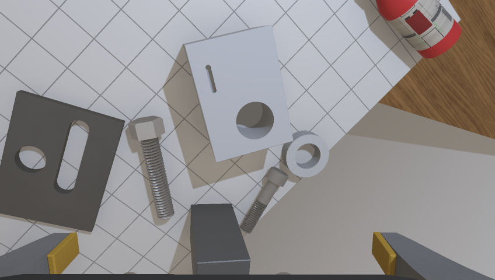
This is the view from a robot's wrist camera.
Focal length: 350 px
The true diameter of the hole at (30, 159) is 2.9 centimetres.
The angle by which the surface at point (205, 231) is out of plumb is 0°.
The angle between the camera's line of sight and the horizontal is 70°.
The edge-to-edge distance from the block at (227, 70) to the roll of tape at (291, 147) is 2.6 centimetres.
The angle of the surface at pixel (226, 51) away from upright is 90°.
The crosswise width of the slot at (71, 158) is 2.0 centimetres.
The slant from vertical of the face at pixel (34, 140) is 90°.
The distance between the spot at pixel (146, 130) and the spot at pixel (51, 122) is 9.7 centimetres.
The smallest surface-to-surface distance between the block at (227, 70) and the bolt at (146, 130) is 4.1 centimetres.
